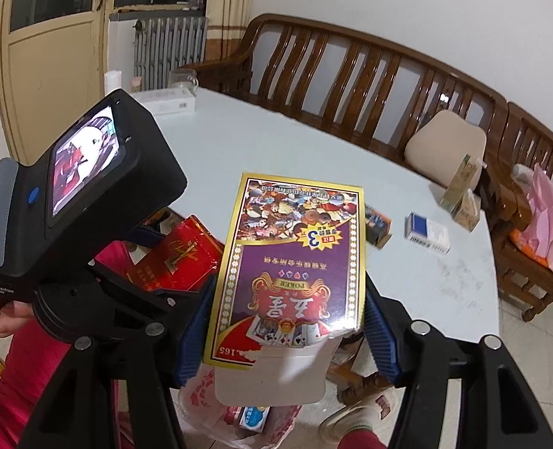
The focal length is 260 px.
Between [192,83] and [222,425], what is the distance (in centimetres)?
92.0

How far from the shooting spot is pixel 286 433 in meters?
0.397

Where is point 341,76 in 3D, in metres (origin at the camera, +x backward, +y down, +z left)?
(-1.326, -0.860, -0.376)

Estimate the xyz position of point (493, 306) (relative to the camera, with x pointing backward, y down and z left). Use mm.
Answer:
(-322, 149, -372)

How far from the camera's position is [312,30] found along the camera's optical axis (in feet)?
4.197

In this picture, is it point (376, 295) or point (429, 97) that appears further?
point (429, 97)

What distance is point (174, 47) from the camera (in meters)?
1.127

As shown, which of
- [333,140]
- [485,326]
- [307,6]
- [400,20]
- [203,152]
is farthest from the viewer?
[307,6]

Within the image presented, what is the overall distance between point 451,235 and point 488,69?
1.280 metres

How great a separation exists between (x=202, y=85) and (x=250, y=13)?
701 mm

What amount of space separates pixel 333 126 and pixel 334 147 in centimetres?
84.5

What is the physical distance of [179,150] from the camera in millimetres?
506

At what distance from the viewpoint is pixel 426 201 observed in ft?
1.715

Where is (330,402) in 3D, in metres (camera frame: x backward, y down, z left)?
(-0.639, 0.532, -0.152)

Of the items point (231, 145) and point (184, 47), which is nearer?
point (231, 145)

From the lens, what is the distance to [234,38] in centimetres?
135.4

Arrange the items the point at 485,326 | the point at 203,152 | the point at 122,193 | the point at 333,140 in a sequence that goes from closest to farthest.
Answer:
1. the point at 122,193
2. the point at 485,326
3. the point at 203,152
4. the point at 333,140

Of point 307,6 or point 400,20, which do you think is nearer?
point 400,20

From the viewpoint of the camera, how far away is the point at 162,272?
0.670 ft

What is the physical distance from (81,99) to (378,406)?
1935 millimetres

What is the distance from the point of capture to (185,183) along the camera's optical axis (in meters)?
0.106

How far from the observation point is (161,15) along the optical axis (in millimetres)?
1014

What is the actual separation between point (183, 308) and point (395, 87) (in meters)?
1.577
